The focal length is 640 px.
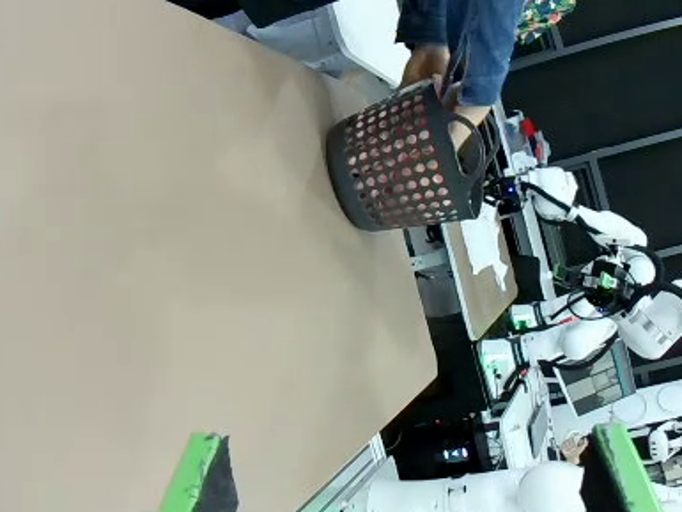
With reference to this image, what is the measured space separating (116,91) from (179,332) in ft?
0.78

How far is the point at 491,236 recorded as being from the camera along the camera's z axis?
8.864 feet

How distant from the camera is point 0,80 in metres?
0.45

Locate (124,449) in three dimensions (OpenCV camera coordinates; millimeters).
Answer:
(-177, 153, 485)

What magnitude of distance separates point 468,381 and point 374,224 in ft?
4.24

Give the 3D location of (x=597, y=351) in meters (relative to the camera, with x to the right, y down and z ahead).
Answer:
(0.875, 0.329, 2.067)

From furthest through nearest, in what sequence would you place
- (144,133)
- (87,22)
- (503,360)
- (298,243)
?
(503,360)
(298,243)
(144,133)
(87,22)

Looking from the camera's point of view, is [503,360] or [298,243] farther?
[503,360]

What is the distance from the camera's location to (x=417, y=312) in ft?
4.04

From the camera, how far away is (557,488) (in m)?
0.94

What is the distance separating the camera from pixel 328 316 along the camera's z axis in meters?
0.89

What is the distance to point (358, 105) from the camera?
3.996 feet

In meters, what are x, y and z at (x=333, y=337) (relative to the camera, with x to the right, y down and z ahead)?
(-0.011, 0.112, 0.886)

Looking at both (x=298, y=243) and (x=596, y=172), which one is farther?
(x=596, y=172)

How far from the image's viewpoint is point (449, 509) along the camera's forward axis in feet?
3.44

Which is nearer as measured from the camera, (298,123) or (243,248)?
(243,248)

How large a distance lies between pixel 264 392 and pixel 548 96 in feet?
13.21

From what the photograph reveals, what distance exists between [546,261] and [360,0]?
351.4 centimetres

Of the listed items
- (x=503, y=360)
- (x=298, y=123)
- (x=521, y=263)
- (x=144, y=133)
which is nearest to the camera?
(x=144, y=133)

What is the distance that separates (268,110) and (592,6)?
3.88 m

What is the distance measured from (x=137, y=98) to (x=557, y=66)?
4083mm

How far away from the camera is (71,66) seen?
527mm

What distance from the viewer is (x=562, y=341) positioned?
2097 mm
